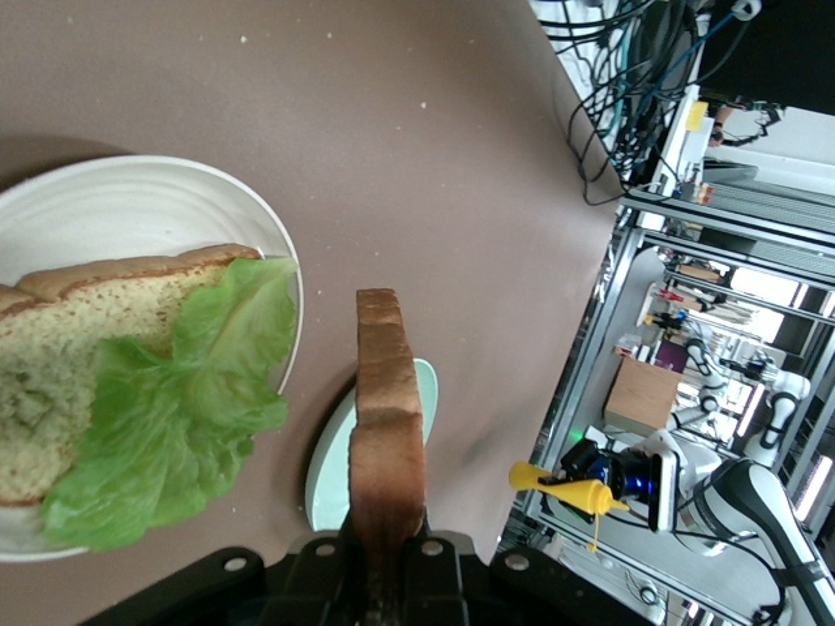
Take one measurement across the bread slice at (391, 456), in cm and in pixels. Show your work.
Real size ≈ 1.7 cm
Endpoints: (350, 456), (423, 456)
Apparent size = 423 - 350 = 73 px
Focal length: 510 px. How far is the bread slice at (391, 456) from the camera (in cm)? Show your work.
Depth = focal length * real size / apparent size = 510 * 1.7 / 73 = 11.9 cm
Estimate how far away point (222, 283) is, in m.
0.27
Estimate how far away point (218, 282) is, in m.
0.27
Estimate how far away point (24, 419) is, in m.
0.21
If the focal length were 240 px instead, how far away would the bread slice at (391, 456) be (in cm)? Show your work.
Depth = focal length * real size / apparent size = 240 * 1.7 / 73 = 5.6 cm
